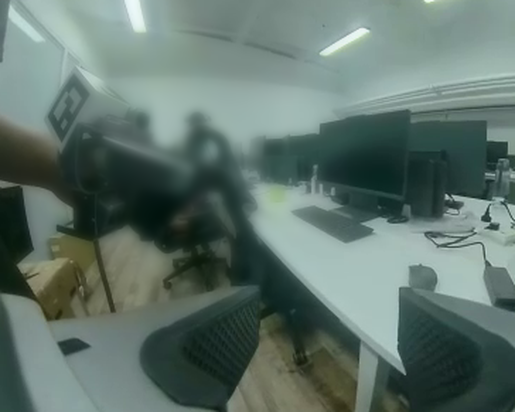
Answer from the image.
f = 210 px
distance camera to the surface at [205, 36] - 3.76 m
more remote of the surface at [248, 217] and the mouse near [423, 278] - the surface at [248, 217]
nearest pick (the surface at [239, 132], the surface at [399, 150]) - the surface at [399, 150]
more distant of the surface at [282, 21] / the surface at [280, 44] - the surface at [280, 44]
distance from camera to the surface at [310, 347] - 1.07 m
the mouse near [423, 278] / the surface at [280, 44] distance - 5.21 m
